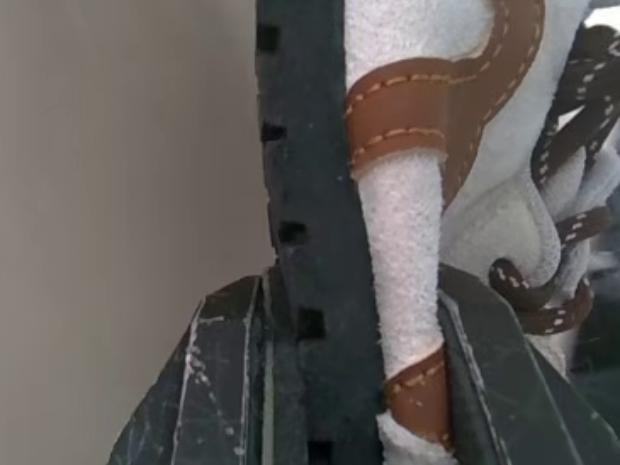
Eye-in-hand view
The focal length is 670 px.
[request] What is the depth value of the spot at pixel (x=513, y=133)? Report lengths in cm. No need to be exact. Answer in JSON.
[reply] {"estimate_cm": 10}
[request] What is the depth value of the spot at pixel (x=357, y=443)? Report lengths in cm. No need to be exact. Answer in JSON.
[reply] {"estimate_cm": 7}
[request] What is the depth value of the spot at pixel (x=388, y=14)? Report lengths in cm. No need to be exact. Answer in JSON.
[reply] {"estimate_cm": 8}
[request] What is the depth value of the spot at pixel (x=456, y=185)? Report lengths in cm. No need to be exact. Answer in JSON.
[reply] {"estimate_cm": 9}
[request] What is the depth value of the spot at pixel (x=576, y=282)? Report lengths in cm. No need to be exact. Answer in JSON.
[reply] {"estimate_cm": 12}
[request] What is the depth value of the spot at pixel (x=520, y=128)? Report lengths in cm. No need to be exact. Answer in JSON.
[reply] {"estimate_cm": 10}
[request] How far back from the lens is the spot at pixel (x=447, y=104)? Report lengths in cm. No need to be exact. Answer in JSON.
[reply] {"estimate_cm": 8}
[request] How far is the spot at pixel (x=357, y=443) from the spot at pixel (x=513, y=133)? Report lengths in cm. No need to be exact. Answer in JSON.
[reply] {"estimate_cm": 5}
